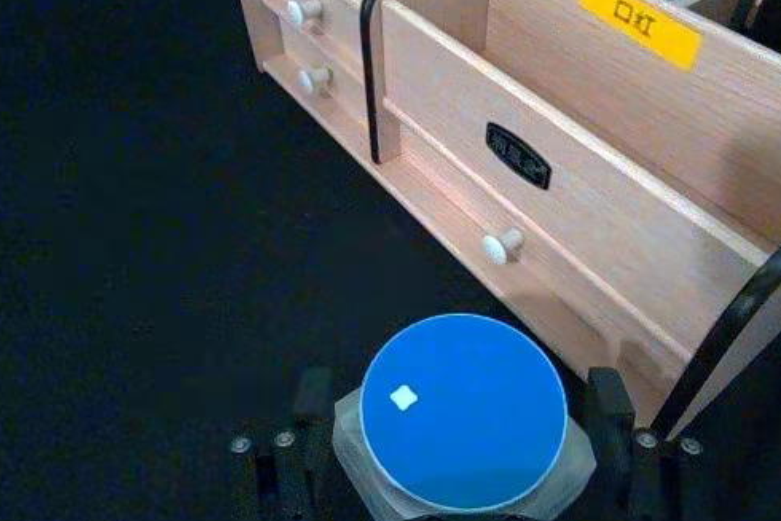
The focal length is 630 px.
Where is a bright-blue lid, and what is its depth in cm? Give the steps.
Location: (464, 415)
Edges: (361, 412), (566, 412)
Size in pixels = 566 - 361 = 205 px
True size ≈ 5.4 cm
Distance from the camera = focal length · true size / size in pixels = 630 · 5.4 / 205 = 16.6 cm
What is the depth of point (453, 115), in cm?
23.1
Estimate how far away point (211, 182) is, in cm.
29.6
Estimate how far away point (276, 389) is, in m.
0.225
